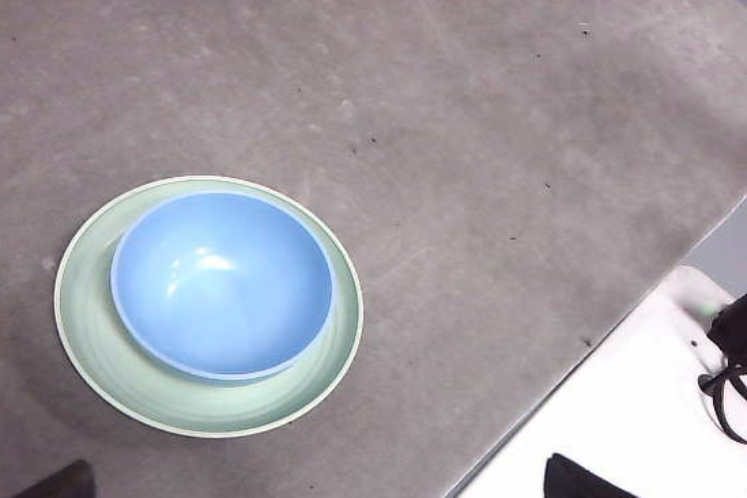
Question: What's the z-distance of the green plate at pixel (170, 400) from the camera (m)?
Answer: 0.380 meters.

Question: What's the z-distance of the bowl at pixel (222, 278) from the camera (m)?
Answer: 0.438 meters.

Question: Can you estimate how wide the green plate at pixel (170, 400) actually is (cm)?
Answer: Approximately 20.1 centimeters.

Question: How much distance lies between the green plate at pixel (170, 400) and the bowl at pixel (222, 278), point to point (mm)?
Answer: About 101 millimeters, straight-line.

